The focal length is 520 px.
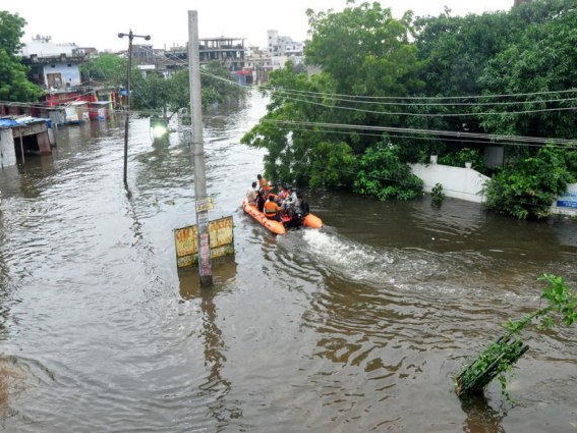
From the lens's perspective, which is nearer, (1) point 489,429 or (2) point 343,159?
(1) point 489,429

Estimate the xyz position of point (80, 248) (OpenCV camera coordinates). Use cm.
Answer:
(-694, 105, 1708)

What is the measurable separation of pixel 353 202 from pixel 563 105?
27.7 feet

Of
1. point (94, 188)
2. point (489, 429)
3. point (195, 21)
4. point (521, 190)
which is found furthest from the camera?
point (94, 188)

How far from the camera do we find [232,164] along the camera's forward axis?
1199 inches

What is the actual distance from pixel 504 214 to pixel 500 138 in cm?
281

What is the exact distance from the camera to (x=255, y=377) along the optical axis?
31.3 feet

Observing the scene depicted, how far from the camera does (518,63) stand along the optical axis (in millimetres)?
19010

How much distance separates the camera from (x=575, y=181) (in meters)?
18.2

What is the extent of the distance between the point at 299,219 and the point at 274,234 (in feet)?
3.39

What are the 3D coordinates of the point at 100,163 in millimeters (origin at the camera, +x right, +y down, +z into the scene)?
(-11732, -3298, 31875)

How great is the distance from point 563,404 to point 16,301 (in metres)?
12.4

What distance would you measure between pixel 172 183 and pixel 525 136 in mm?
16181

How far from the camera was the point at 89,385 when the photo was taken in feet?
30.7

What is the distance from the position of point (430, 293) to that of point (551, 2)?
51.8 feet

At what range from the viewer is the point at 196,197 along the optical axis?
12.9 meters

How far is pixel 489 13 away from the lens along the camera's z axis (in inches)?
882

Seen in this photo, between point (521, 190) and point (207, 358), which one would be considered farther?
point (521, 190)

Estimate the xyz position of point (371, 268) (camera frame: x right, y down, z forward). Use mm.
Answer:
(2316, 1442, 14406)

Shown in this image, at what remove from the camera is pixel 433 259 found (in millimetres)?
15022

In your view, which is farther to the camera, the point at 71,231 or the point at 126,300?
the point at 71,231

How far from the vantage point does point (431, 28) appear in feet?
76.6

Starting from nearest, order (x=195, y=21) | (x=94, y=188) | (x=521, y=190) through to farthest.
(x=195, y=21), (x=521, y=190), (x=94, y=188)
